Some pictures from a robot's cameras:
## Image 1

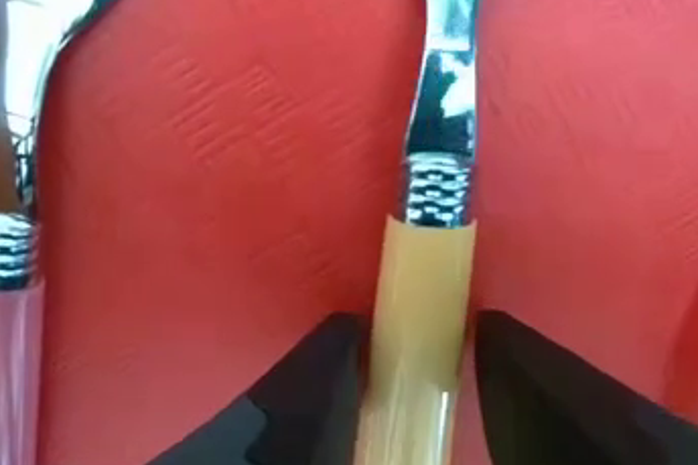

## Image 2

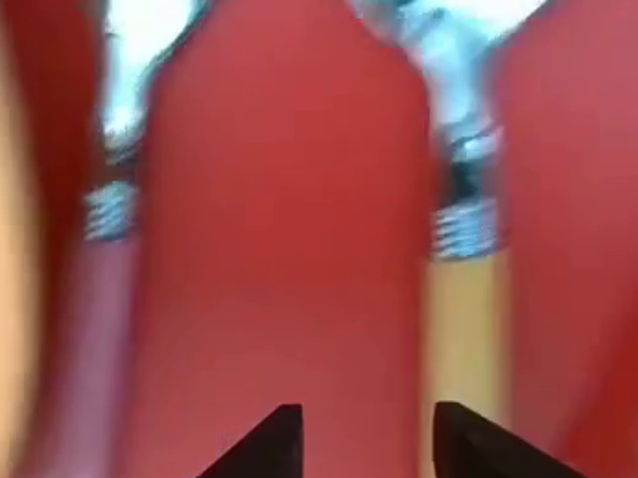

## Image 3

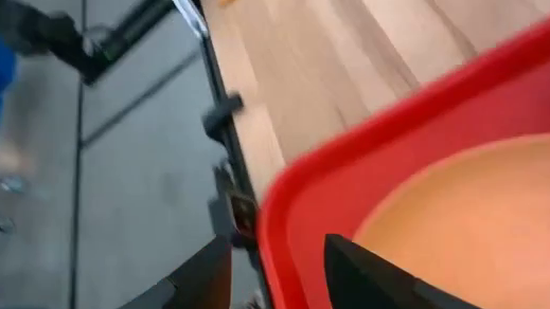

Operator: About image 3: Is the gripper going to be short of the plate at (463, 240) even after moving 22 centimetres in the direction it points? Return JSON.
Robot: {"estimate": false}
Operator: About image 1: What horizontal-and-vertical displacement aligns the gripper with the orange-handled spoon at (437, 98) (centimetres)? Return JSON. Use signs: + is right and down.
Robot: {"right_cm": 0.1, "down_cm": -4.0}
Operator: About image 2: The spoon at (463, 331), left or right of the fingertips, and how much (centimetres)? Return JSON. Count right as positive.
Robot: {"right_cm": 2.1}
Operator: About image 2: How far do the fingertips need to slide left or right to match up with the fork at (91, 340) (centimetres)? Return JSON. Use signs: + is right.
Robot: {"right_cm": -5.8}
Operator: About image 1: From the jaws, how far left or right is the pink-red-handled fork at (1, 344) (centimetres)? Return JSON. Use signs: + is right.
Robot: {"right_cm": -6.0}
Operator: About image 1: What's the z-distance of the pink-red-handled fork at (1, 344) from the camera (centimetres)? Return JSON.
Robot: {"estimate_cm": 9.2}
